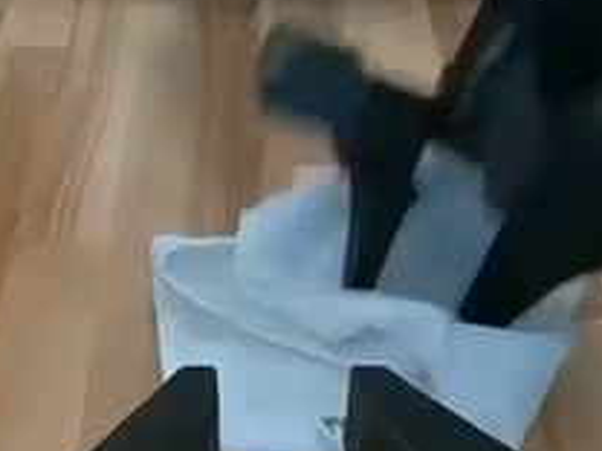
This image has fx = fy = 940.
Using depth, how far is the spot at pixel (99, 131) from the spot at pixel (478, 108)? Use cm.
24.7 cm
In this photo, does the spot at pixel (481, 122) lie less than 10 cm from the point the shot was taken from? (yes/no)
No
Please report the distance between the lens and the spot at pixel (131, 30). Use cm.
57.6 cm
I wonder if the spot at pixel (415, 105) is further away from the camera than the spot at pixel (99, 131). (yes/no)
No
